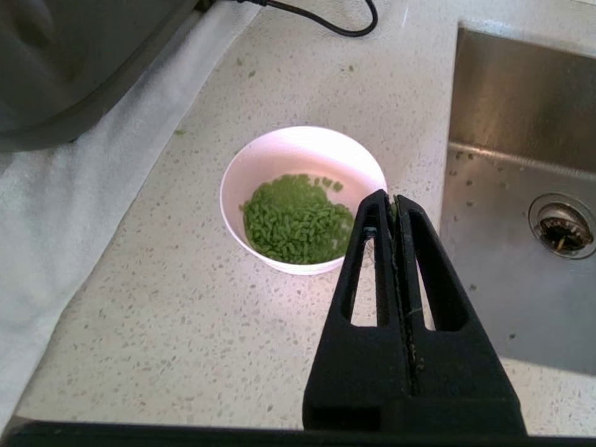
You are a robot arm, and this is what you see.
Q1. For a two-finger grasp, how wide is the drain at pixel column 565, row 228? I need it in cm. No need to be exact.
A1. approximately 11 cm

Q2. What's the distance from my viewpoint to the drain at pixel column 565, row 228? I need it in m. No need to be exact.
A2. approximately 0.56 m

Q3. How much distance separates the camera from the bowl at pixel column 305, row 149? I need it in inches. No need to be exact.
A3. approximately 12 in

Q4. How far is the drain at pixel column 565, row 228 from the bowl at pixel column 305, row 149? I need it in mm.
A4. approximately 427 mm

